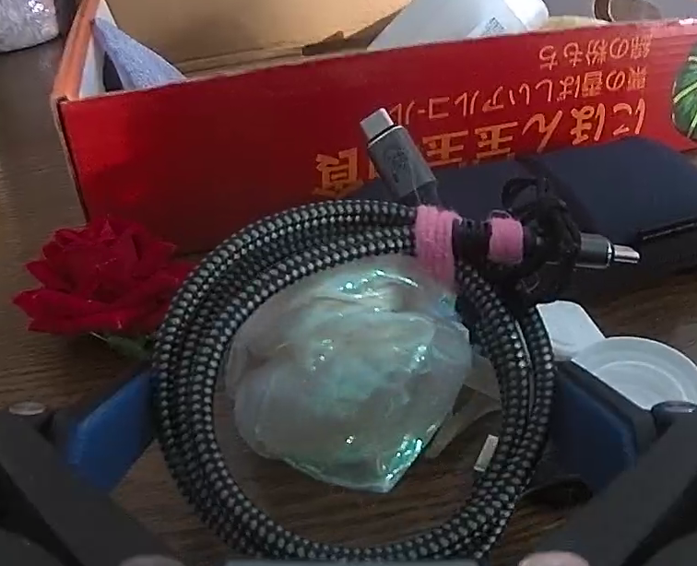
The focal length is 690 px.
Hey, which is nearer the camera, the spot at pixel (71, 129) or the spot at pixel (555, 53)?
Pretty sure it's the spot at pixel (71, 129).

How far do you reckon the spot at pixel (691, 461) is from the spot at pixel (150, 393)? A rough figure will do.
It comes to 0.10m.

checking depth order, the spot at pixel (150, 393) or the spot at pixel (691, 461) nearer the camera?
The spot at pixel (691, 461) is the nearer one.

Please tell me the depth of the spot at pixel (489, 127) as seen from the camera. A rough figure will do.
Roughly 0.26m from the viewpoint.

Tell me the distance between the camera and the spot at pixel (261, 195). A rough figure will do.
0.25m, roughly.

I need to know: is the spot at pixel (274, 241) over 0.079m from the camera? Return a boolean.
true

